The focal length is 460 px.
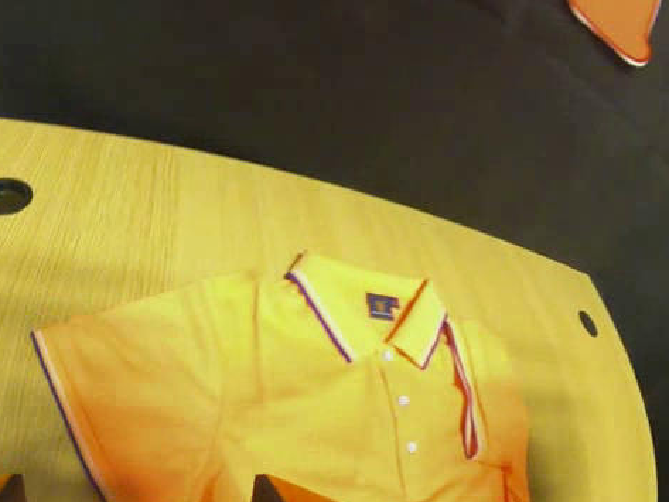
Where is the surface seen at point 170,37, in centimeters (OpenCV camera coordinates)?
(-13.8, -24.6, 38.8)

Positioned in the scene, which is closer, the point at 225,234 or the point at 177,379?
the point at 177,379

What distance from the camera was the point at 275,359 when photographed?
327mm

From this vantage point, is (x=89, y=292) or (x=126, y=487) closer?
(x=126, y=487)

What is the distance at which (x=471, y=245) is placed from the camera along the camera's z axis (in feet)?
2.108

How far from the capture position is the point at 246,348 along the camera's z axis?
0.331 metres

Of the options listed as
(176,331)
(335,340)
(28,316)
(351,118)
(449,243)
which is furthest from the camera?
(449,243)

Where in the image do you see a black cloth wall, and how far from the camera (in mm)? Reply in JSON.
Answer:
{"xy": [112, 13], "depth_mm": 347}

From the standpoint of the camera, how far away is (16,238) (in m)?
0.302

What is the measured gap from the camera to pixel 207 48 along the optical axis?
0.409 metres

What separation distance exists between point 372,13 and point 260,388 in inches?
16.25

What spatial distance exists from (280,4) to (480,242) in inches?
17.69

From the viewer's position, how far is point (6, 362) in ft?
0.747

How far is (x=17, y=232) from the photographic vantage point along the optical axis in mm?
306

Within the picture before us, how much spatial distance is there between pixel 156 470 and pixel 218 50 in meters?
0.428

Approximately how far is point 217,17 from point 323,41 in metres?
0.110

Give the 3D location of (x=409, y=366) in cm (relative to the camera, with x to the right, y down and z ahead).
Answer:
(7.3, 11.2, 39.4)

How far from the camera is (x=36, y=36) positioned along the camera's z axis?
1.098 feet
